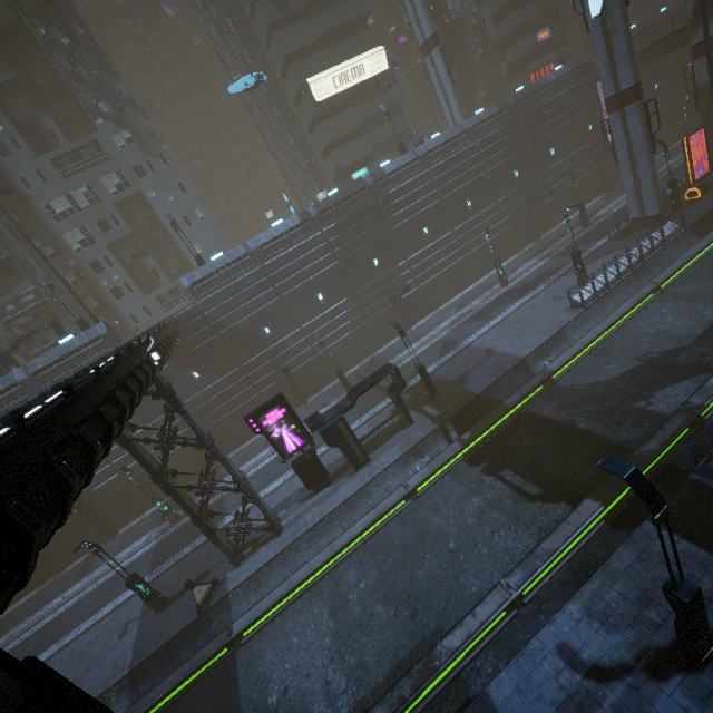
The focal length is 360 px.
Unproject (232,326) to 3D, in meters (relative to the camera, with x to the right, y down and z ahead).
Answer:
(-10.07, -2.39, 28.91)

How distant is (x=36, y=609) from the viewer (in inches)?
959

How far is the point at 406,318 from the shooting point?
33875mm

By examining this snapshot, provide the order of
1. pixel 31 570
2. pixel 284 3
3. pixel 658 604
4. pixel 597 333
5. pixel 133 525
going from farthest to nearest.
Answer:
1. pixel 284 3
2. pixel 133 525
3. pixel 597 333
4. pixel 658 604
5. pixel 31 570

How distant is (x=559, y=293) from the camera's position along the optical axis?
26234 mm

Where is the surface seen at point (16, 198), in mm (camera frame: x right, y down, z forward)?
(-32609, -15103, 34156)

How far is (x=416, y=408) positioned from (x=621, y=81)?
2609 cm

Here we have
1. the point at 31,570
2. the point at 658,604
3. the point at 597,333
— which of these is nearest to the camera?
the point at 31,570

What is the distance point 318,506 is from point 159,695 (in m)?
9.54

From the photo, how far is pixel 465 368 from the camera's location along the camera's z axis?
23859 millimetres

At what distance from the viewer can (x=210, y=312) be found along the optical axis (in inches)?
1107

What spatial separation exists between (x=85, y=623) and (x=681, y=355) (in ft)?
115

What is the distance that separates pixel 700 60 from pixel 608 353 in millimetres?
27685

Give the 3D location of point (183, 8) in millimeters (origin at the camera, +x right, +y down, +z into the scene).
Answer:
(-26863, -53986, 55281)

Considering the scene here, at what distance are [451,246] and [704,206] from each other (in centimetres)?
1873

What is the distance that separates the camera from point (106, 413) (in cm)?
816

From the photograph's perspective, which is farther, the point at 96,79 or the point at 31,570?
the point at 96,79

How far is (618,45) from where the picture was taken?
2319 cm

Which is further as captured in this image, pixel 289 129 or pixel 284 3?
pixel 289 129

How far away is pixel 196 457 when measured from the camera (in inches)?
1174

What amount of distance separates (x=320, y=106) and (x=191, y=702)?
4866 centimetres

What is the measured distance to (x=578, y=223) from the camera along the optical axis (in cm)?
3706

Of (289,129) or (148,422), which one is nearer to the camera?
(148,422)
